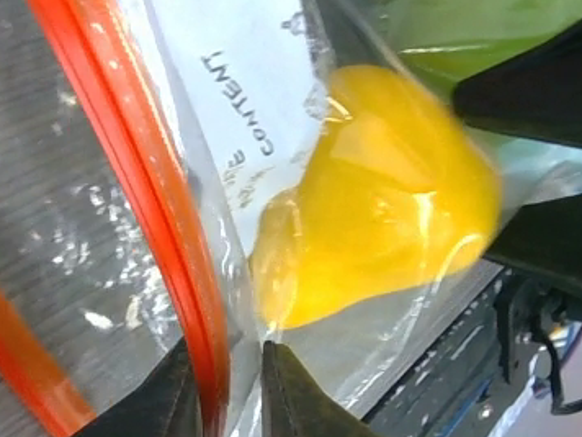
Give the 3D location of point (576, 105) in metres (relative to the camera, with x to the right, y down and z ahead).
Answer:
(0.070, -0.027, 0.167)

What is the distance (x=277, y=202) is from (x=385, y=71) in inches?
2.23

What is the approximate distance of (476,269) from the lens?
14.70 inches

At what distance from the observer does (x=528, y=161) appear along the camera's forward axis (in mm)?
210

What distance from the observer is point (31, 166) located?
0.15 meters

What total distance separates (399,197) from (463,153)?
0.077 ft

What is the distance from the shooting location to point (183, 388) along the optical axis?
10.6cm

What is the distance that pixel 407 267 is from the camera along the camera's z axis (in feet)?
0.61

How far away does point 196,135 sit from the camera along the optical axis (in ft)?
0.40

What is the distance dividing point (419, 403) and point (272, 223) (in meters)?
0.22

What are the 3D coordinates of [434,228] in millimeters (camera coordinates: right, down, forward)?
(40, 3, 183)

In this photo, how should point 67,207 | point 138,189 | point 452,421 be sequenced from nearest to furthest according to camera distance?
point 138,189 → point 67,207 → point 452,421

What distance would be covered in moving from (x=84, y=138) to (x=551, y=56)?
0.414ft

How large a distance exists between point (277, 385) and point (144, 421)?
0.03 m

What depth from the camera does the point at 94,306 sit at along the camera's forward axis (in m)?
0.17

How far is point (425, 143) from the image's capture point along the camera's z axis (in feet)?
0.59

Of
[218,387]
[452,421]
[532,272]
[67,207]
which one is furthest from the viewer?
[452,421]

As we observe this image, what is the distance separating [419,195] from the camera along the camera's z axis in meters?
0.18

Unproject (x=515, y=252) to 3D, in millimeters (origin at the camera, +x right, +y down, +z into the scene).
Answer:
(74, 12, 217)

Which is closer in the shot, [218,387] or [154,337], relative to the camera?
[218,387]

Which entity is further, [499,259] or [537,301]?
[537,301]

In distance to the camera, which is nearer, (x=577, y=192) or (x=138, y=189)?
(x=138, y=189)

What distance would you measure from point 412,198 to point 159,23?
0.09 m
